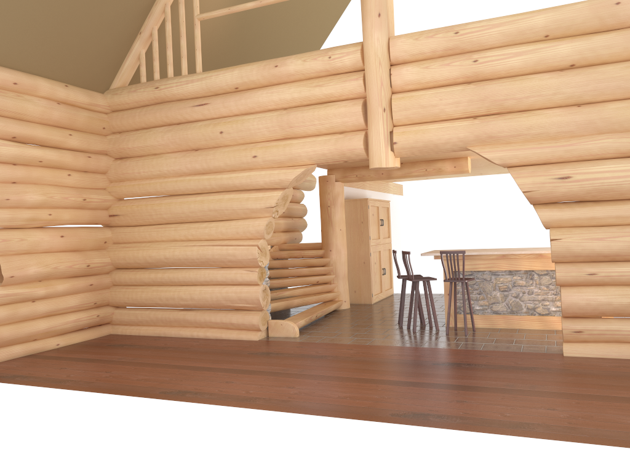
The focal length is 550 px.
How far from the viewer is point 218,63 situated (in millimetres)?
11938

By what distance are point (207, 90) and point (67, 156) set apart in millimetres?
2559

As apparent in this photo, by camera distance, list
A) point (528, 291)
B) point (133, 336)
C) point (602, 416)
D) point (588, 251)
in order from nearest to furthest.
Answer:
point (602, 416), point (588, 251), point (528, 291), point (133, 336)

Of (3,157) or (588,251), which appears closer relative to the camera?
(588,251)

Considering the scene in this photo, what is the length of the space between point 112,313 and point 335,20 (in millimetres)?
9439

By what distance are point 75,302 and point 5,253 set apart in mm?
1503

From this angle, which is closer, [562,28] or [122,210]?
[562,28]

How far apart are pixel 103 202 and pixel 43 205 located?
1207 millimetres

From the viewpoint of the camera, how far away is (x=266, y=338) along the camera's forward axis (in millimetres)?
8928

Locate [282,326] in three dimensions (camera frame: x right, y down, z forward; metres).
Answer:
(-0.54, 1.48, 8.97)

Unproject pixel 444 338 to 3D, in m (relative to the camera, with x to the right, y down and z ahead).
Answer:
(1.98, 1.55, 8.32)

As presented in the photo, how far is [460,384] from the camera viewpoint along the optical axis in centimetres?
592

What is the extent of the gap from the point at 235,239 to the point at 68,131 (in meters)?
3.37

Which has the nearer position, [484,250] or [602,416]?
[602,416]

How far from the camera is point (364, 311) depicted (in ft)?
37.3

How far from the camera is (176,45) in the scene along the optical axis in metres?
10.6

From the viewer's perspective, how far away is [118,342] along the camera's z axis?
29.9 feet

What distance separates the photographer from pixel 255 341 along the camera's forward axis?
8.72 meters

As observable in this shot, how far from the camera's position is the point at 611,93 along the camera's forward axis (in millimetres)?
6786

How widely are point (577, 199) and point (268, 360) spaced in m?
4.55

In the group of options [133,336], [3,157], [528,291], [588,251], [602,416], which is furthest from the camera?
[133,336]

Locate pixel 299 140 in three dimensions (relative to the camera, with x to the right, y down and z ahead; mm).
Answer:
(-235, -1498, 8491)

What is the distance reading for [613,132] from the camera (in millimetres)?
6817
